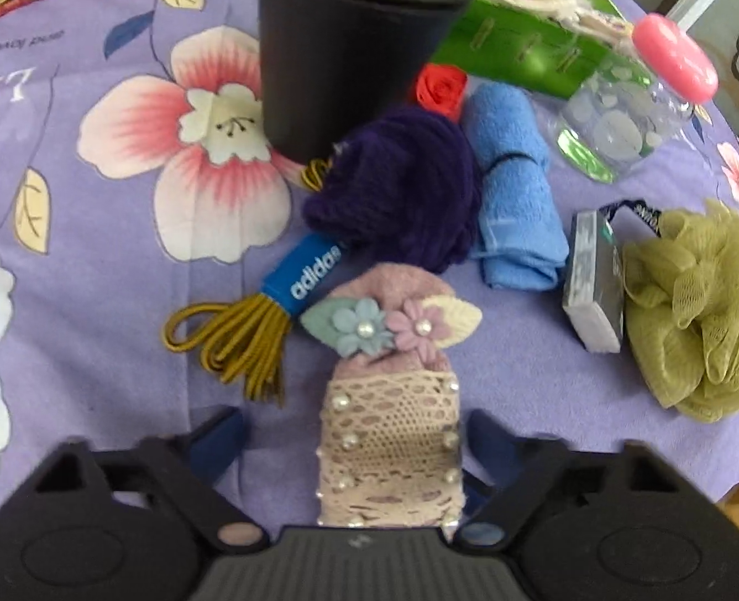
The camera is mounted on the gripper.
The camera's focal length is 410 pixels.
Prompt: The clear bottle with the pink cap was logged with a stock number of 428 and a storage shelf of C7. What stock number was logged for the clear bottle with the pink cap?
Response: The logged stock number is 428.

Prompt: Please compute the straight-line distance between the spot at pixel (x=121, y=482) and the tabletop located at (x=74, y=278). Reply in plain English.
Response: In the real scene, the spot at pixel (x=121, y=482) and the tabletop located at (x=74, y=278) are separated by 116 mm, point to point.

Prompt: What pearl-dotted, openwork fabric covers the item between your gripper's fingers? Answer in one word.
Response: Lace

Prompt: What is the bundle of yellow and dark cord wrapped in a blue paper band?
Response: A pair of shoelaces

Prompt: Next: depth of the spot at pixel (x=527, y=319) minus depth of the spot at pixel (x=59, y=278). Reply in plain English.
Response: The distance from the camera to the spot at pixel (x=527, y=319) exceeds that to the spot at pixel (x=59, y=278) by 52 mm.

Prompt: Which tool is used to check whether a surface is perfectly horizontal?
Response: A spirit level

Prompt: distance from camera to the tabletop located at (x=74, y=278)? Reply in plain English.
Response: The camera's distance to the tabletop located at (x=74, y=278) comes out to 146 mm.

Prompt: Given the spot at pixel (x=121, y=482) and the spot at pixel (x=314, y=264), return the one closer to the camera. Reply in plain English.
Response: Of the two, the spot at pixel (x=121, y=482) and the spot at pixel (x=314, y=264), the one nearest the camera is the spot at pixel (x=121, y=482).

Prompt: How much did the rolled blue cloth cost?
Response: Can't tell from the photo

